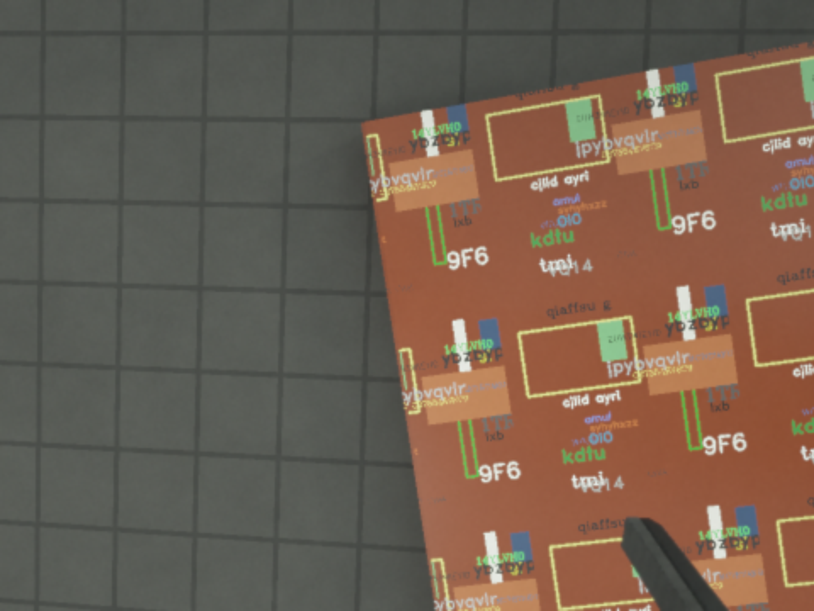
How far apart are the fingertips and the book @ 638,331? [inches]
5.7 in

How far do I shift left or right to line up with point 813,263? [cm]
right: 14.3 cm

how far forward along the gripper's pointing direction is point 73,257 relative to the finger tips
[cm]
14.2 cm

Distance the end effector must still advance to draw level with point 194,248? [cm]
13.9 cm

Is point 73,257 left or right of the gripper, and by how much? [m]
left: 0.068 m

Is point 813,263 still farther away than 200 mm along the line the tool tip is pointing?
no

